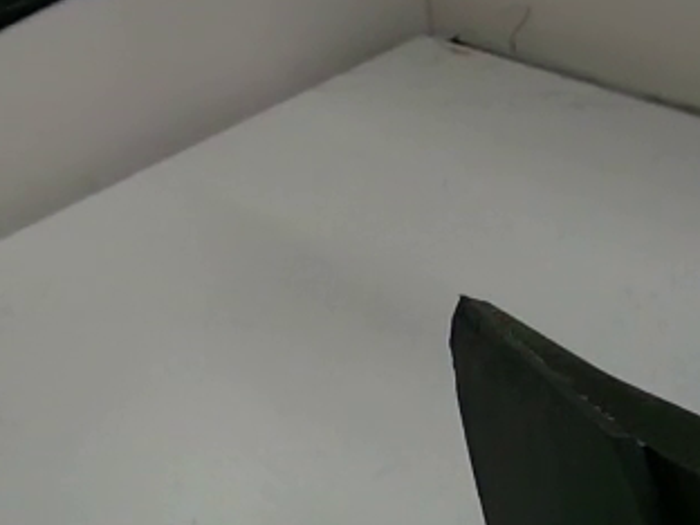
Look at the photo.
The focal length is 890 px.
Is the surface at (x=180, y=115) in excess of 60cm from the lens? Yes or no?
Answer:
Yes.
Depth reading at the surface at (x=687, y=328) (cm)? Leave out the unit.
Answer:
47.5
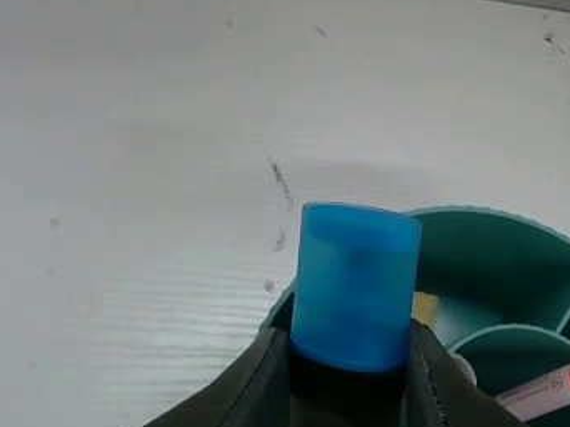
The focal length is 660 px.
Is the surface at (x=124, y=361) in excess of 18cm from the lens? Yes or no?
Answer:
Yes.
Depth reading at the surface at (x=435, y=57) (cm)? Leave out the unit.
Answer:
34.6
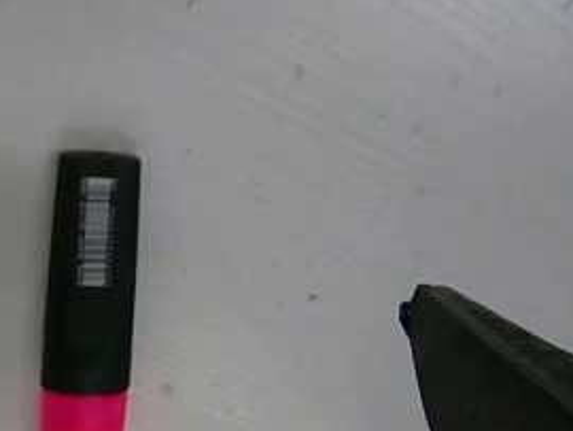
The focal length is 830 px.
Is the surface at (x=478, y=173) in excess of 50cm from the lens? Yes or no?
Answer:
No.
Depth reading at the surface at (x=242, y=43) (cm)? Leave out the unit.
Answer:
24.3
